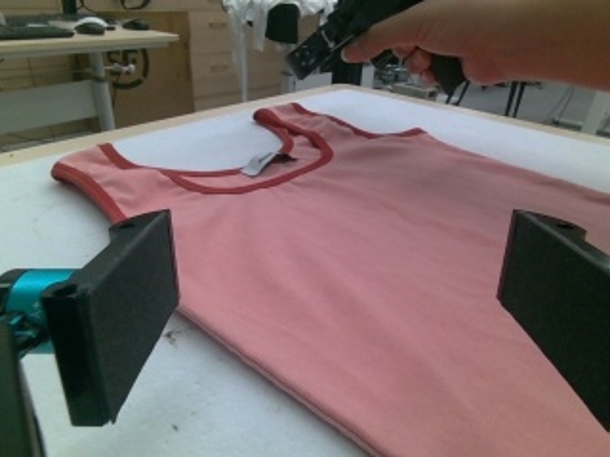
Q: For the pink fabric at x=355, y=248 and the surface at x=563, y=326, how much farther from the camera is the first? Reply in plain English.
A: The depth of the pink fabric at x=355, y=248 exceeds that of the surface at x=563, y=326 by 16.2 cm.
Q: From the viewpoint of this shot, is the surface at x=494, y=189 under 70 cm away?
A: Yes.
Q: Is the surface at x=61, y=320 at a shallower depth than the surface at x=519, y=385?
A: Yes.
